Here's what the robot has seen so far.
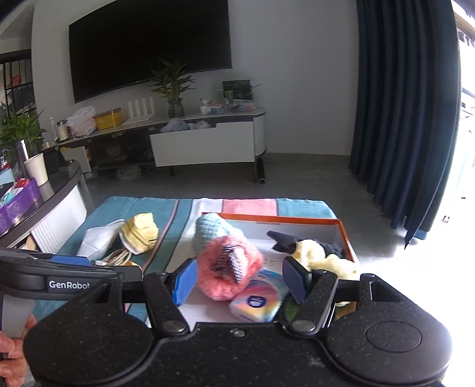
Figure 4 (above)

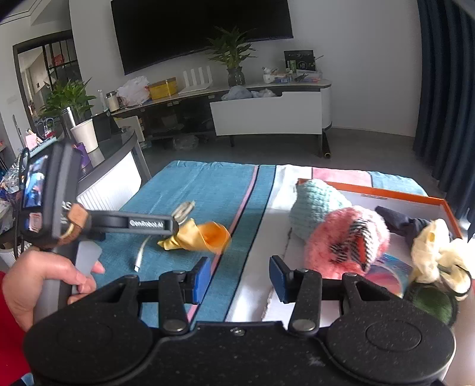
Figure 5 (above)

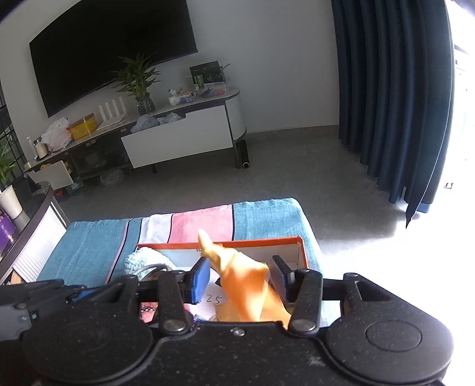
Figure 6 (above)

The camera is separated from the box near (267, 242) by 25.8 centimeters.
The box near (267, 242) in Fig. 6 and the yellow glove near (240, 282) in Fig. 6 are 12.9 centimeters apart.
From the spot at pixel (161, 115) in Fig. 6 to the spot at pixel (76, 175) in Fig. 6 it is 86.0 centimeters.
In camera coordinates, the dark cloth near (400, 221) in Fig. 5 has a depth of 21.5 centimeters.
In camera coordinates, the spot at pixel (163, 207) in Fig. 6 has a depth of 111.3 centimeters.
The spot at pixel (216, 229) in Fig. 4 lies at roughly 29.3 centimeters from the camera.
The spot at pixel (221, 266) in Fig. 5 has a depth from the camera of 25.5 centimeters.
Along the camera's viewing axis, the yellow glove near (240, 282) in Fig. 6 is 13.4 centimeters out.
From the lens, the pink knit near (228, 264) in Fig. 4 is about 23.4 centimeters away.
